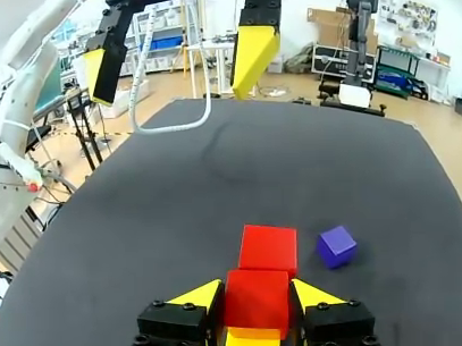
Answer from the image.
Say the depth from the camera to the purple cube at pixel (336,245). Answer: 0.238 m.
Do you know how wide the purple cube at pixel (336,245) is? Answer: 0.040 m.
